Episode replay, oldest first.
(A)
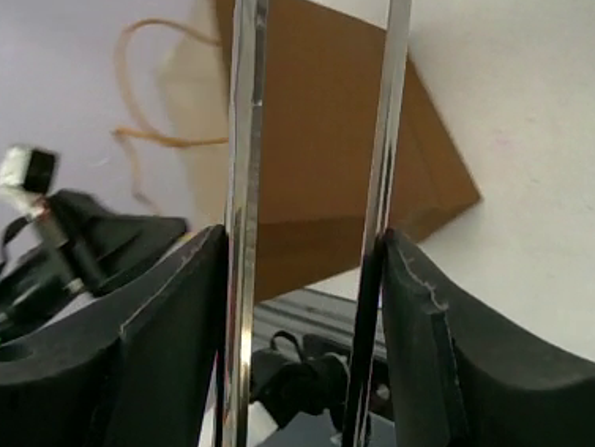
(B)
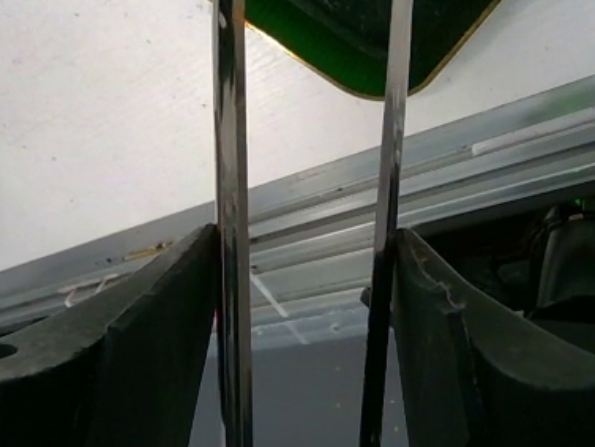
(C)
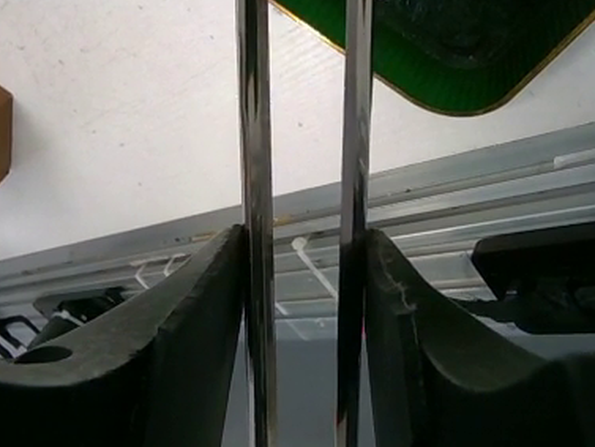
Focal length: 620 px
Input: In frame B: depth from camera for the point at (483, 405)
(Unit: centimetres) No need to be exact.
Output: 6 centimeters
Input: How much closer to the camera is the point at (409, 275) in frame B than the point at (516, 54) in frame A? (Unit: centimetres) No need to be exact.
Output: 43 centimeters
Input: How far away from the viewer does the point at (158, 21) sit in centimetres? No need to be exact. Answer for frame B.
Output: 31 centimeters
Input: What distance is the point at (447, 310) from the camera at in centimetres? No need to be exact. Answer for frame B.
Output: 9 centimeters
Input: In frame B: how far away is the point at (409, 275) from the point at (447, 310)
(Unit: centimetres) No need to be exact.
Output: 2 centimeters
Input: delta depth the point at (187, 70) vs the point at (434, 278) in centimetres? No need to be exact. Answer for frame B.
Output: 22 centimeters
